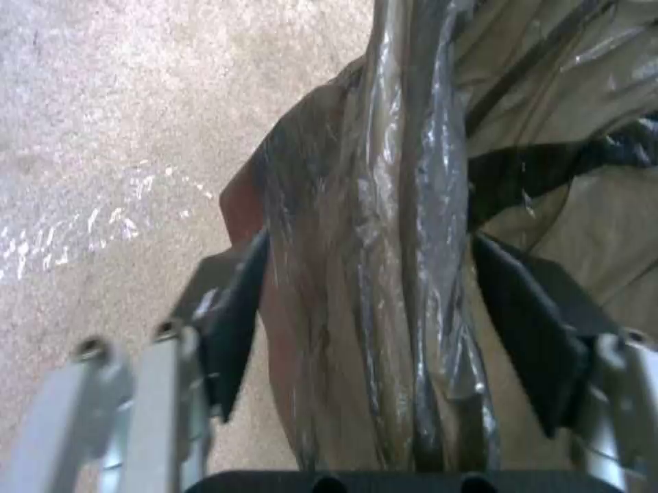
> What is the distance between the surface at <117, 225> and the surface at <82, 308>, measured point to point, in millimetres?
55 millimetres
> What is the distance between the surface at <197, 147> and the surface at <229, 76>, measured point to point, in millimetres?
58 millimetres
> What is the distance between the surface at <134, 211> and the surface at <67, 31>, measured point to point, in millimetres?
123 millimetres
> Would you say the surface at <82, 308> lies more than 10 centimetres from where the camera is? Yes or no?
Yes
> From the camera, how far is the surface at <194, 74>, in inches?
11.7 inches
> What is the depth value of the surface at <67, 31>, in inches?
10.8 inches
